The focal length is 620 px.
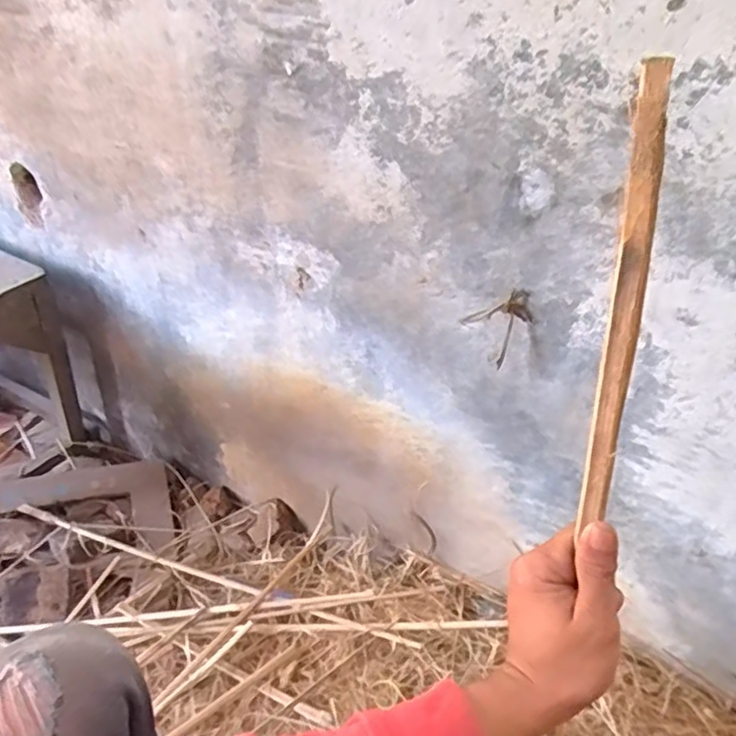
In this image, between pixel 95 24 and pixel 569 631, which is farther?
pixel 95 24

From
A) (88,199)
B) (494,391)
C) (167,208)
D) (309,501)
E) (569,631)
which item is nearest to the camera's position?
(569,631)

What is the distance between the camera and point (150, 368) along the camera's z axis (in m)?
1.07

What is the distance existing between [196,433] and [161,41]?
2.114ft

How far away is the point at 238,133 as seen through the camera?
2.404 feet

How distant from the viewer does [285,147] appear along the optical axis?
2.356 feet

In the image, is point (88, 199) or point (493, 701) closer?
point (493, 701)

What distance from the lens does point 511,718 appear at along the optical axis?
0.36 meters

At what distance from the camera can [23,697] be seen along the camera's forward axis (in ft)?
1.23

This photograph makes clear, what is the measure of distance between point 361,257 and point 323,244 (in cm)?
5.3

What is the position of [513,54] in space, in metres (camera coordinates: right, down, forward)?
(0.130, -0.281, 0.557)

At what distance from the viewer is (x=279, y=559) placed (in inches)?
41.99

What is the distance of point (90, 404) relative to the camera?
121.5 cm

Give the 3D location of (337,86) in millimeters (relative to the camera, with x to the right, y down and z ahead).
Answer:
(-32, -294, 649)

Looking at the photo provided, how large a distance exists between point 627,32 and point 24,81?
79.7 centimetres

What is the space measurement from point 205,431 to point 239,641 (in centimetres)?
36.1

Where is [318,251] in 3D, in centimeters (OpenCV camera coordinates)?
(-6.1, -14.5, 77.4)

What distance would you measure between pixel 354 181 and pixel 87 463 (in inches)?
32.93

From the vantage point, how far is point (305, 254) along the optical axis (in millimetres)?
788

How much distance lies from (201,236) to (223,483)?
497 millimetres

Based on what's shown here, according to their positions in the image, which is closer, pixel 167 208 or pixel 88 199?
pixel 167 208

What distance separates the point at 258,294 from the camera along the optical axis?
2.856 feet

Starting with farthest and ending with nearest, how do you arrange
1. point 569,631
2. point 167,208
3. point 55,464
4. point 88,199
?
point 55,464, point 88,199, point 167,208, point 569,631
